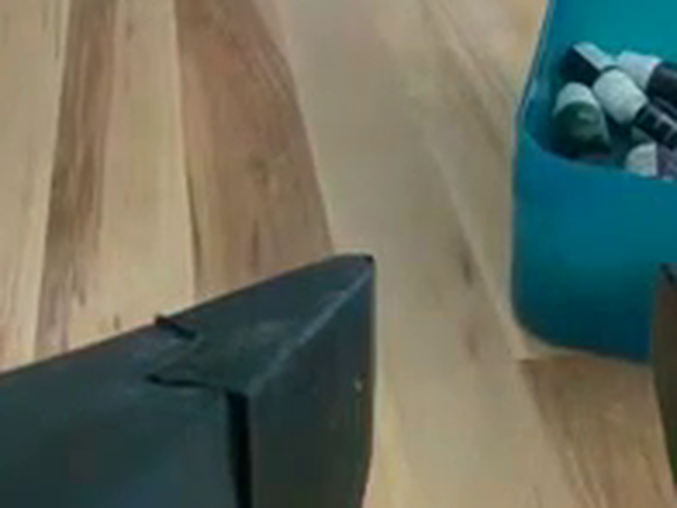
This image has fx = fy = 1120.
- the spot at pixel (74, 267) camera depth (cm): 34
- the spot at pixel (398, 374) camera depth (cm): 31
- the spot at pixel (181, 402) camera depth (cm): 7
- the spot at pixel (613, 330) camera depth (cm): 32
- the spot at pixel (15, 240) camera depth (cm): 35
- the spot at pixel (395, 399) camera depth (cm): 30
